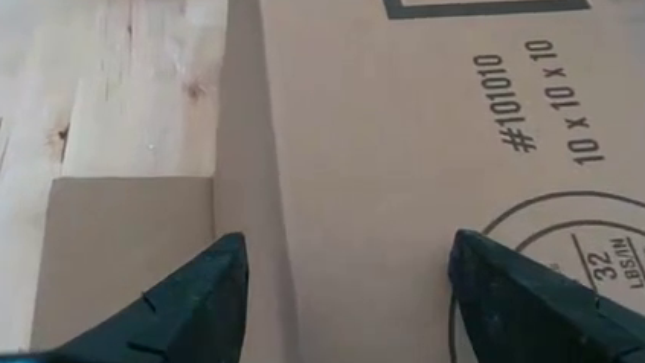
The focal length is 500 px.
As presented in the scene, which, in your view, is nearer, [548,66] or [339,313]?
[339,313]

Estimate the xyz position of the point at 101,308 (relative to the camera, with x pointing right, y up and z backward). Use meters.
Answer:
(-0.148, -0.085, -0.327)

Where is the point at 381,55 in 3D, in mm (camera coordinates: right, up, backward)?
(17, 36, -143)

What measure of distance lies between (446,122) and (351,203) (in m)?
0.036

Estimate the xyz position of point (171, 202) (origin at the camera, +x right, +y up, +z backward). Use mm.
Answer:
(-114, -16, -374)

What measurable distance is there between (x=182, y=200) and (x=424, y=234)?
0.953 feet

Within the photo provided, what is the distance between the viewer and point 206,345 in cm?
7.3

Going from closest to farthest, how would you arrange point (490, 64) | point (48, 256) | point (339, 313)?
point (339, 313)
point (490, 64)
point (48, 256)

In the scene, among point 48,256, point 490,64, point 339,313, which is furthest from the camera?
point 48,256

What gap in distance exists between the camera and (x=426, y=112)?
0.438 ft

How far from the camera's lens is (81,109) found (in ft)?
1.315

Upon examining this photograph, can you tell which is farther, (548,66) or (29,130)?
(29,130)

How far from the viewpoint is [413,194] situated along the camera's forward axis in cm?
12.1

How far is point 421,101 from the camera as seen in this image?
5.33 inches

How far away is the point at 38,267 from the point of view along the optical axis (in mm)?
337

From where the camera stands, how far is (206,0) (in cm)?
48.4

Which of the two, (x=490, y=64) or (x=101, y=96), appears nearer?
(x=490, y=64)

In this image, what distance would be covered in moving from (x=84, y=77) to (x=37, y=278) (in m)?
0.175

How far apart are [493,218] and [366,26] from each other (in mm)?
68

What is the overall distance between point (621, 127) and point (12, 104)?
1.373 feet

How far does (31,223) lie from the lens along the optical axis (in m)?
0.350

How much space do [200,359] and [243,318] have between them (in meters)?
0.025

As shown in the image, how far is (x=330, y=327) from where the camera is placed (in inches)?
4.05
